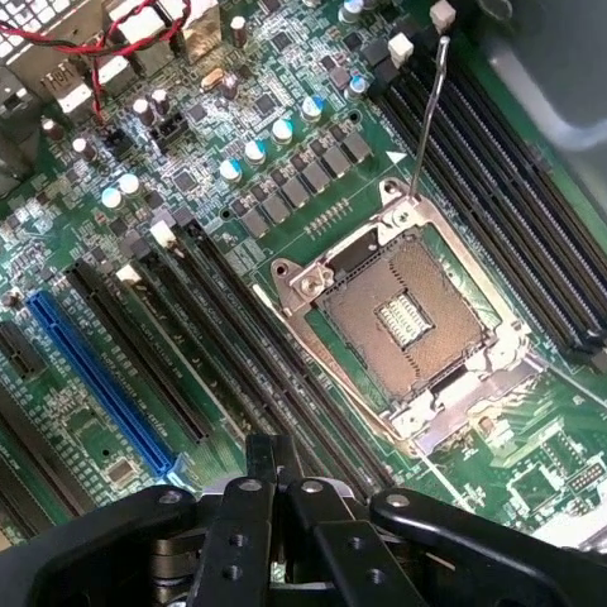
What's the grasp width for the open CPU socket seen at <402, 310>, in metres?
0.077
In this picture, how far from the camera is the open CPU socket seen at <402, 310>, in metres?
0.207
